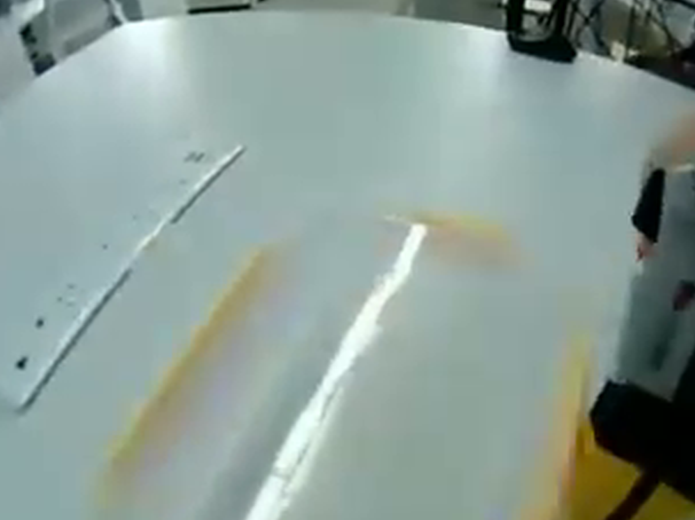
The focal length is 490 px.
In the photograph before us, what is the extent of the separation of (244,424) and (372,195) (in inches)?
7.63

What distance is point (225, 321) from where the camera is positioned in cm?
27.8

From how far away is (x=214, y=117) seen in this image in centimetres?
47.4

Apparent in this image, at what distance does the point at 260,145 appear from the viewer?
42.1cm

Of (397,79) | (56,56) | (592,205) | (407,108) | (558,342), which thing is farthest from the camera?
(56,56)

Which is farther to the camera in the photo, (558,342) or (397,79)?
(397,79)

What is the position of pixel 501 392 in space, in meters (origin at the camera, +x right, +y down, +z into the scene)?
(0.079, 0.066, 0.232)

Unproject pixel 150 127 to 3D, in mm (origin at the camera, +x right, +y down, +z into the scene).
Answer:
(-209, -152, 481)

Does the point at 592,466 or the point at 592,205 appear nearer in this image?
the point at 592,466

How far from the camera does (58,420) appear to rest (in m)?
0.23

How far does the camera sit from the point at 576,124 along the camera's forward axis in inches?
17.19

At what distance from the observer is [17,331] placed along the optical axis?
0.947 ft

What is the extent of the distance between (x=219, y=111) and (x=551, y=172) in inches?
12.98

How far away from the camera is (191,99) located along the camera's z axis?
0.52 meters

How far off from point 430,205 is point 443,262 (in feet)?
0.20

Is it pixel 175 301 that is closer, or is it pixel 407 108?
pixel 175 301

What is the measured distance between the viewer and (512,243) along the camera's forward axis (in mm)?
312

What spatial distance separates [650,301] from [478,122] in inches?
13.79

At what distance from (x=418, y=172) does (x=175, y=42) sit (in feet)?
1.86

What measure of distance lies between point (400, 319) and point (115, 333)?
0.578 ft

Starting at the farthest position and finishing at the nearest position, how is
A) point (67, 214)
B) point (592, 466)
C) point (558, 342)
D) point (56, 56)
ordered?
point (56, 56) → point (67, 214) → point (558, 342) → point (592, 466)

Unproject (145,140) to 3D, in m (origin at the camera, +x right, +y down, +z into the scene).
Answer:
(-0.203, -0.130, 0.458)

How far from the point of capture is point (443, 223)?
329 mm
